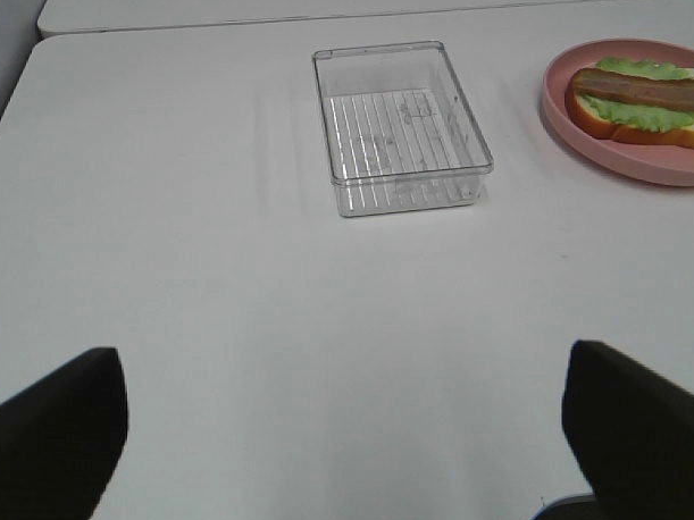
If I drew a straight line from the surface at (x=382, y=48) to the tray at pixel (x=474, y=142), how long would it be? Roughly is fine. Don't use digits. Fifteen centimetres.
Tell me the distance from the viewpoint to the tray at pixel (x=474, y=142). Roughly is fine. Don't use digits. Forty-nine centimetres.
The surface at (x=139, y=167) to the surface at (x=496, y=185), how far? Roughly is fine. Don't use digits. Thirty-three centimetres.
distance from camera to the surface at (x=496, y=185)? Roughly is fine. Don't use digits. Fifty-one centimetres.
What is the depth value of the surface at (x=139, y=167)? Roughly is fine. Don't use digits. Fifty-two centimetres.
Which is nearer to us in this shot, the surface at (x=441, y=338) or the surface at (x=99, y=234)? The surface at (x=441, y=338).
